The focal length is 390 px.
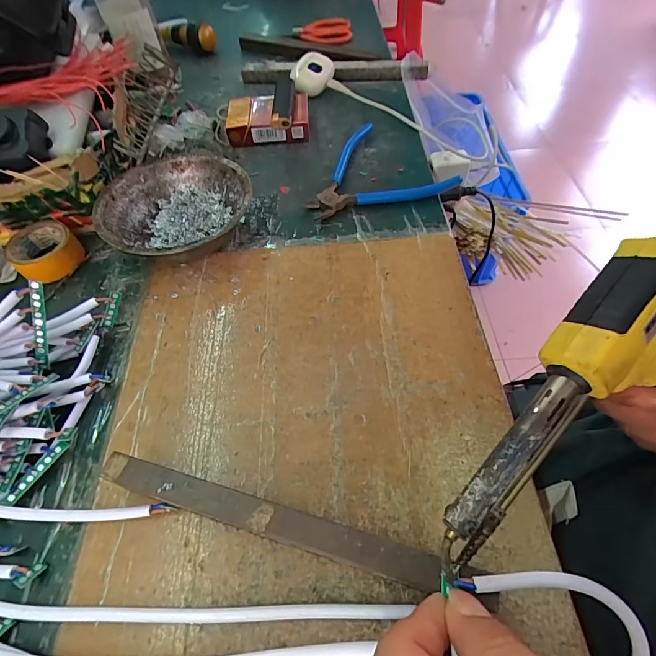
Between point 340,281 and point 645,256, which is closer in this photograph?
point 645,256

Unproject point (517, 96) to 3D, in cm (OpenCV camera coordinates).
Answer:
(113.4, -138.7, 232.3)

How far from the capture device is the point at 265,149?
0.425 metres

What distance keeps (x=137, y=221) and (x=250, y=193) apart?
4.52 inches

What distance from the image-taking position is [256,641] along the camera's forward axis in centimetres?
19.2

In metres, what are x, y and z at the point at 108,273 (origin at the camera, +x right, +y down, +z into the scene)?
(-0.192, -0.048, 0.339)

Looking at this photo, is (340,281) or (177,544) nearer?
(177,544)

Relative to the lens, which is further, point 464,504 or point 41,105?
point 41,105

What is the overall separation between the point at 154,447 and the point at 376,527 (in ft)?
0.478

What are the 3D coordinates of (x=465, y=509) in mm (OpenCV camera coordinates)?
(58, 77, 165)

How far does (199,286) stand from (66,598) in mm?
214

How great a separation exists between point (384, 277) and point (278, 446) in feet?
0.510

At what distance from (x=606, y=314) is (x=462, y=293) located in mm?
133

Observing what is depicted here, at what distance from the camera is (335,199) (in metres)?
0.360

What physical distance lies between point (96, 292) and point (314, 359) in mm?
200

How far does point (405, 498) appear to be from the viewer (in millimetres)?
224

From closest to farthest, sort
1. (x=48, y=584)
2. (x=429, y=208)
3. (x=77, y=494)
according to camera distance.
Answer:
(x=48, y=584), (x=77, y=494), (x=429, y=208)

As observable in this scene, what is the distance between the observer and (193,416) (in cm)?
25.7

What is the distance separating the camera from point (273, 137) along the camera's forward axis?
0.422 m

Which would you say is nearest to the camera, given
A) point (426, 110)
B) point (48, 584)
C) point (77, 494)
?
point (48, 584)

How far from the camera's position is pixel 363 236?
13.62 inches

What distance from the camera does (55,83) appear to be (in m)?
0.340

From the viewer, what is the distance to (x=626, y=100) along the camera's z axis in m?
2.035
